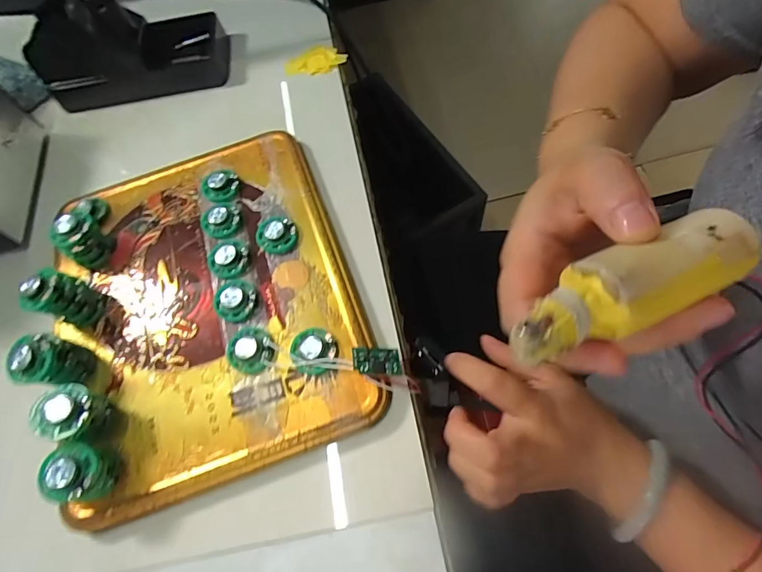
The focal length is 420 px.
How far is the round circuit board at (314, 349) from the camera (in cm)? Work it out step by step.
Edge pixels: (289, 351), (339, 351)
True span ≈ 3.0 cm
Apparent span = 339 - 289 = 50 px
Distance from the camera = focal length * true span / apparent span = 420 * 3.0 / 50 = 25.2 cm
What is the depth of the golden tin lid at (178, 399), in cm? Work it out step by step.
Edge pixels: (61, 515), (390, 394)
True span ≈ 23.8 cm
Apparent span = sqrt((390 - 61)^2 + (515 - 394)^2) = 351 px
Distance from the camera = focal length * true span / apparent span = 420 * 23.8 / 351 = 28.5 cm
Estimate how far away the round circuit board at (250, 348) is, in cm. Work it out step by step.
Edge pixels: (226, 351), (275, 351)
True span ≈ 3.0 cm
Apparent span = 275 - 226 = 49 px
Distance from the camera = focal length * true span / apparent span = 420 * 3.0 / 49 = 25.7 cm
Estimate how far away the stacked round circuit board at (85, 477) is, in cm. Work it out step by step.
Edge pixels: (37, 474), (121, 473)
True span ≈ 4.5 cm
Apparent span = sqrt((121 - 37)^2 + (474 - 473)^2) = 84 px
Distance from the camera = focal length * true span / apparent span = 420 * 4.5 / 84 = 22.5 cm
